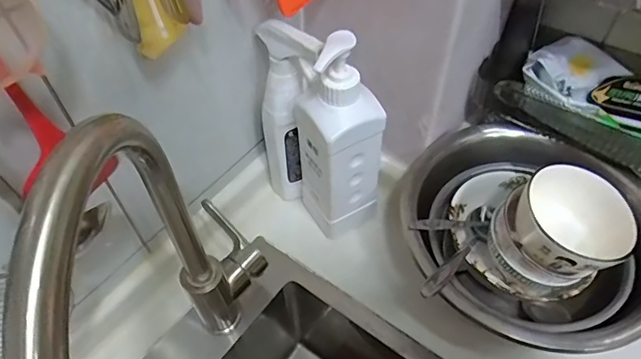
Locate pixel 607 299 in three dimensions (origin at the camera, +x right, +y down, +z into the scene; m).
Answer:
(0.334, 0.139, 0.549)

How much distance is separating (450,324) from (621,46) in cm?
39.0

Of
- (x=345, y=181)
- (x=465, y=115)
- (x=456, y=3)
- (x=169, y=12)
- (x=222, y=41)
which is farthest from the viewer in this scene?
(x=465, y=115)

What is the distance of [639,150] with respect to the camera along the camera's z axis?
1.736 ft

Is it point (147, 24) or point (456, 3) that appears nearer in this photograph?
point (147, 24)

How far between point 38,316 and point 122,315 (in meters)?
0.40

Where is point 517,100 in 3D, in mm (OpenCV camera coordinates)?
(244, -98, 586)

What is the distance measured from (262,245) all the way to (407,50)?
314mm

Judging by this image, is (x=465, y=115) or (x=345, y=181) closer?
(x=345, y=181)

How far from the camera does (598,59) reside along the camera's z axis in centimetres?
57.8

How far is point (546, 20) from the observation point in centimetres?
60.6

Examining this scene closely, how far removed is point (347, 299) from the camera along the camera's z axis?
1.927 ft

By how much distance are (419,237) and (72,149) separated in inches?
15.31

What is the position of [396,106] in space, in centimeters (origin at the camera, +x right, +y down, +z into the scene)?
(9.4, -9.1, 58.6)

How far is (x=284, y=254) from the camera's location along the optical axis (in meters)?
0.63

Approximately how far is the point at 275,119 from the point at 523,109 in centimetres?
31.0

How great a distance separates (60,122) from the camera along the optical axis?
1.251 ft

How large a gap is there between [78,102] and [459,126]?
1.634 ft

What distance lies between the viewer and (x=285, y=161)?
2.005 ft

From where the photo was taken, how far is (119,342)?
0.55m

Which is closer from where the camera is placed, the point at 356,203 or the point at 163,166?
the point at 163,166

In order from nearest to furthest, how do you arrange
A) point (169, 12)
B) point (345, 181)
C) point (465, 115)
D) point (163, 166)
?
point (163, 166) < point (169, 12) < point (345, 181) < point (465, 115)

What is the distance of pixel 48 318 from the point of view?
0.19 metres
